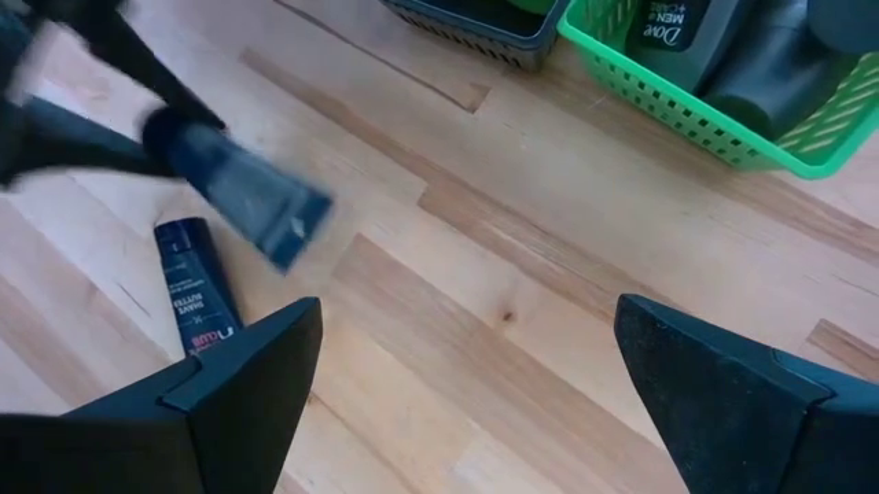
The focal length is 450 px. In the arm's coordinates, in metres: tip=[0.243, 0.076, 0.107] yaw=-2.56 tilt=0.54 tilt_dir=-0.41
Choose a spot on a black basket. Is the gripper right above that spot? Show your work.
Black basket: at (508, 33)
Going straight down, the gripper lands at: (533, 301)
Gap right in the image: about -0.002 m
Gap up in the image: about 0.109 m
Image right, in the arm's axes = (cos(yaw), sin(yaw)) = (cos(-2.56), sin(-2.56)) = (-0.836, -0.549)
Image up, in the arm's axes = (-sin(yaw), cos(yaw)) = (0.549, -0.836)
Move = gap right * image right + gap up * image up = -0.002 * (-0.836, -0.549) + 0.109 * (0.549, -0.836) = (0.062, -0.090) m
Goal = tip + move = (0.243, 0.076) + (0.062, -0.090) = (0.305, -0.014) m
Length of the move = sqrt(0.062^2 + (-0.090)^2) = 0.109 m
Lined up (within 0.02 m)? 0.109 >= 0.02, so no
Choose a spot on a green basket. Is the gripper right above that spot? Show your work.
Green basket: at (813, 151)
Going straight down, the gripper lands at: (533, 301)
Gap right in the image: about 0.104 m
Gap up in the image: about 0.058 m
Image right, in the arm's axes = (cos(yaw), sin(yaw)) = (cos(-2.56), sin(-2.56)) = (-0.836, -0.549)
Image up, in the arm's axes = (-sin(yaw), cos(yaw)) = (0.549, -0.836)
Move = gap right * image right + gap up * image up = 0.104 * (-0.836, -0.549) + 0.058 * (0.549, -0.836) = (-0.055, -0.106) m
Goal = tip + move = (0.243, 0.076) + (-0.055, -0.106) = (0.188, -0.030) m
Length of the move = sqrt((-0.055)^2 + (-0.106)^2) = 0.119 m
Lined up (within 0.02 m)? 0.119 >= 0.02, so no
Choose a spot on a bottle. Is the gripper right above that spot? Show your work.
Bottle: at (779, 76)
Going straight down, the gripper lands at: (533, 301)
Gap right in the image: about 0.095 m
Gap up in the image: about 0.087 m
Image right, in the arm's axes = (cos(yaw), sin(yaw)) = (cos(-2.56), sin(-2.56)) = (-0.836, -0.549)
Image up, in the arm's axes = (-sin(yaw), cos(yaw)) = (0.549, -0.836)
Move = gap right * image right + gap up * image up = 0.095 * (-0.836, -0.549) + 0.087 * (0.549, -0.836) = (-0.032, -0.125) m
Goal = tip + move = (0.243, 0.076) + (-0.032, -0.125) = (0.211, -0.049) m
Length of the move = sqrt((-0.032)^2 + (-0.125)^2) = 0.129 m
Lined up (within 0.02 m)? 0.129 >= 0.02, so no
